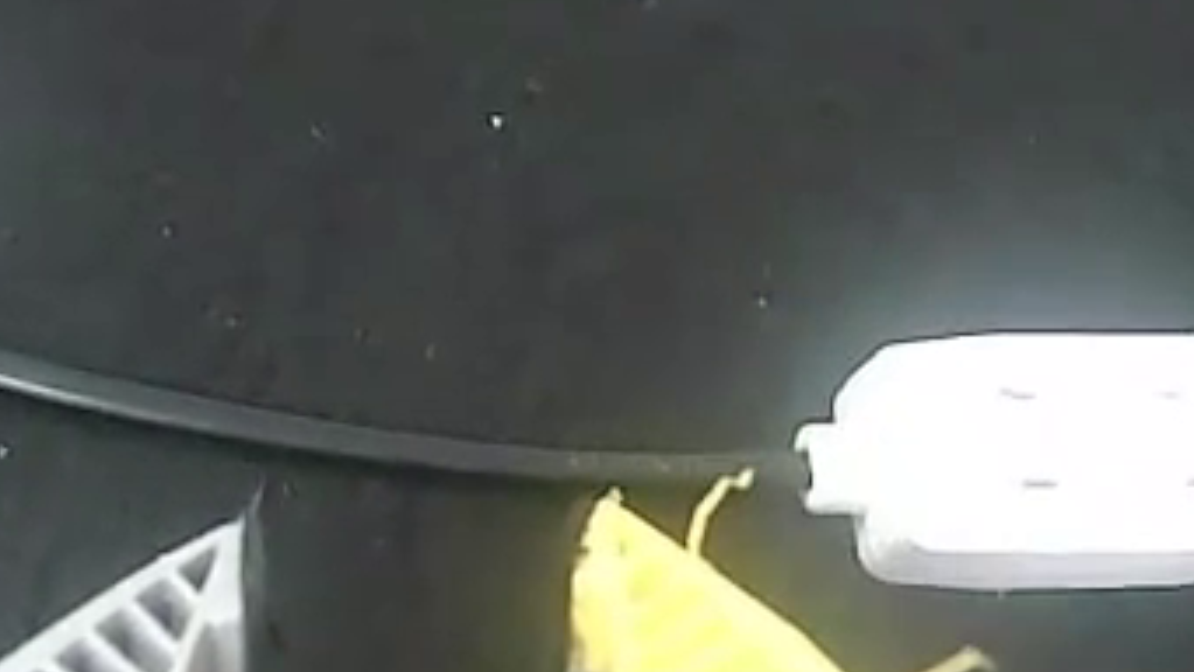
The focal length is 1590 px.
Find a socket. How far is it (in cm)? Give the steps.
Pixel: (1048, 463)
Edge pixels: (1038, 334), (1038, 589)
Apparent size = 589 - 334 = 255 px
Actual size ~ 3.3 cm
Depth = focal length * actual size / apparent size = 1590 * 3.3 / 255 = 20.6 cm
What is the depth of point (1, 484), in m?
0.197
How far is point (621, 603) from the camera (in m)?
0.116
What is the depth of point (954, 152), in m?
0.252
